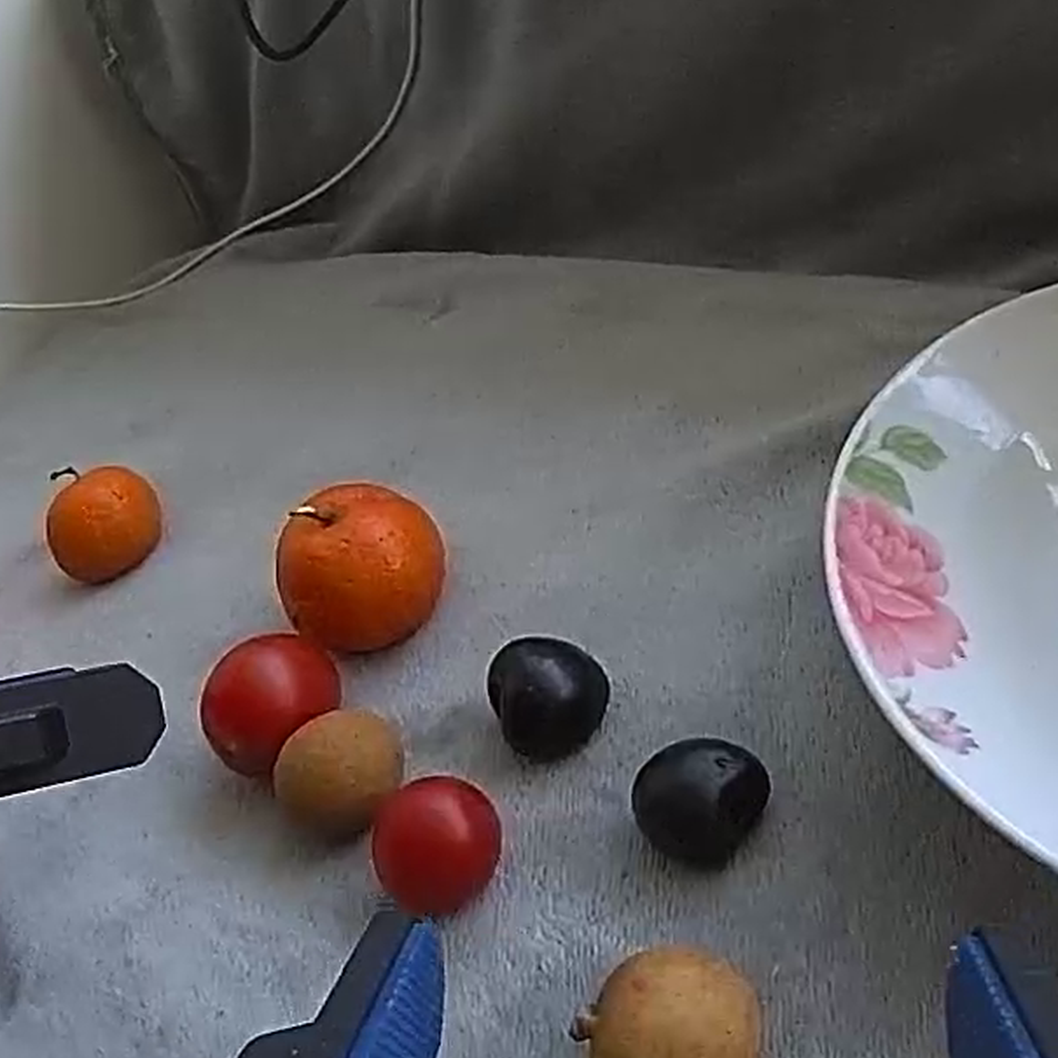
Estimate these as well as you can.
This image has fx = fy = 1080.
**Where along the depth axis is the brown fruit near (672, 1027), counting from the camera?**
148 mm

**Find the depth of the cherry tomato near (263, 688).**
215 mm

**Any idea how wide the dark round fruit near (546, 688) is?**
23 mm

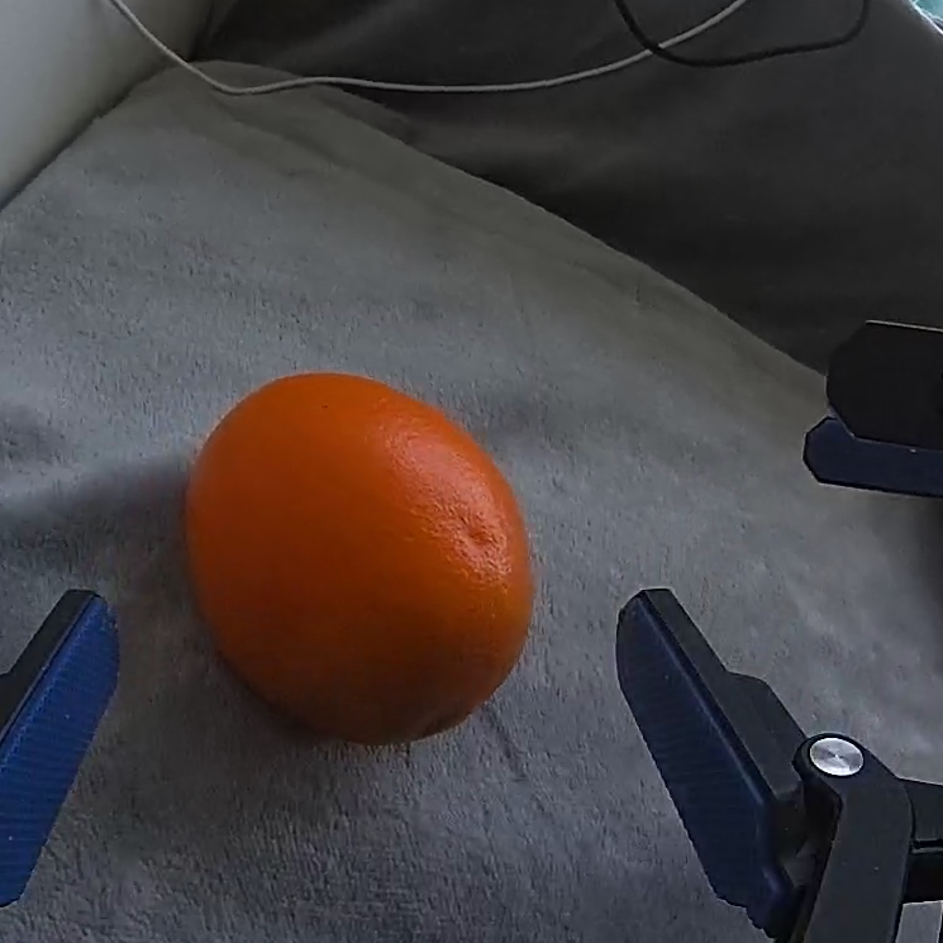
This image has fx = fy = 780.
**Where along the depth axis is the orange near (358, 553), counting from the camera?**
139 mm

**Any idea how wide the orange near (358, 553) is?**
78 mm

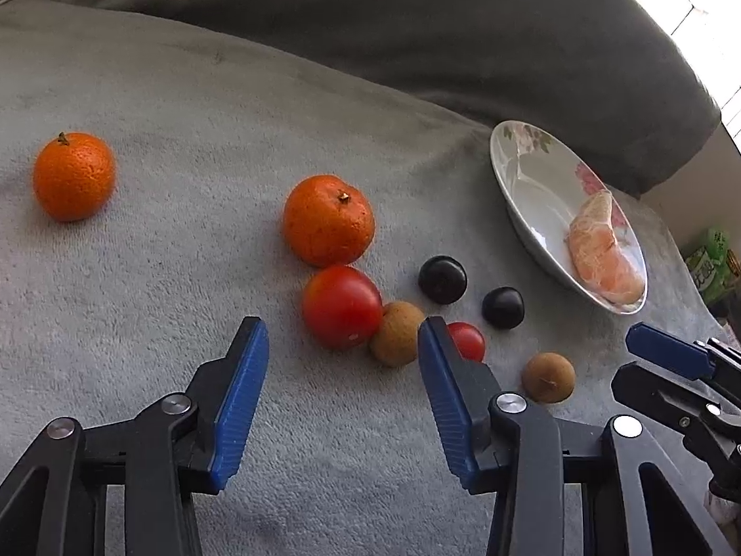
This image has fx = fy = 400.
**Where along the depth axis is the dark small fruit near (441, 279), counting from the camera?**
188 mm

**Any idea how wide the large orange near (327, 220) is?**
39 mm

